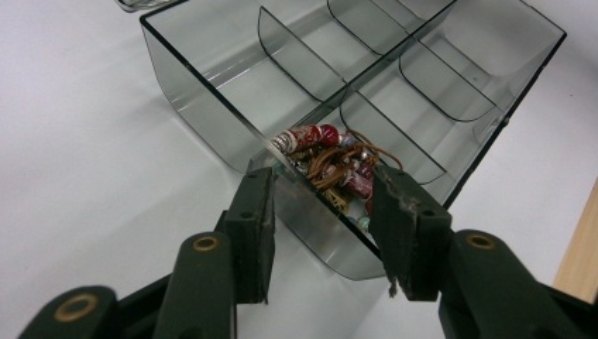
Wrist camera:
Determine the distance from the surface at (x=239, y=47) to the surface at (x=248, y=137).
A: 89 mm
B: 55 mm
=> A
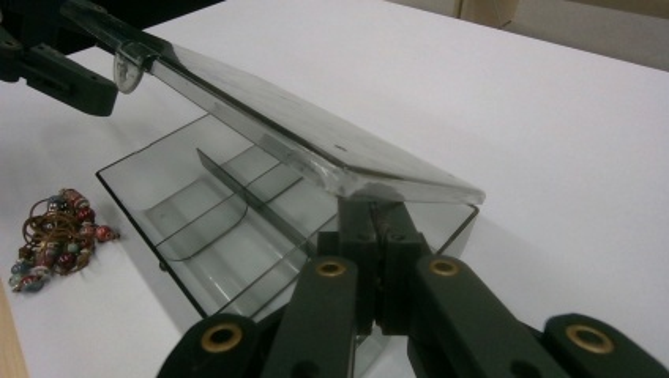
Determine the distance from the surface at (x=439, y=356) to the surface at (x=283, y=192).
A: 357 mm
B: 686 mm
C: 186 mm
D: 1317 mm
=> C
